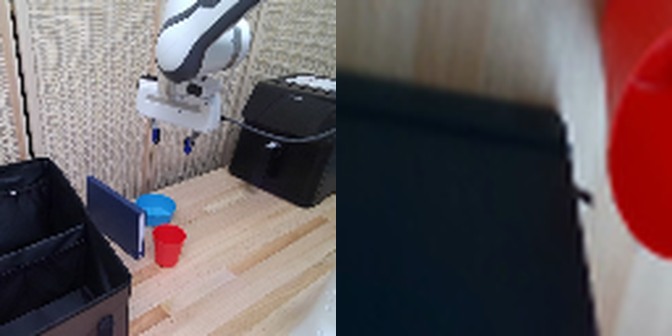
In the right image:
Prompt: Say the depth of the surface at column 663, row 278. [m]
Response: 0.368 metres

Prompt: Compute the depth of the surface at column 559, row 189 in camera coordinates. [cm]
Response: 27.7 centimetres

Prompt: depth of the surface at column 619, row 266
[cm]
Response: 36.5 centimetres

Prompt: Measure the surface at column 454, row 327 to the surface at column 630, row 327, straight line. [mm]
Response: 188 millimetres

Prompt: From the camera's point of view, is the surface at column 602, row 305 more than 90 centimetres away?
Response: No

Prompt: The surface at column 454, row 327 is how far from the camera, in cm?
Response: 21.5 centimetres

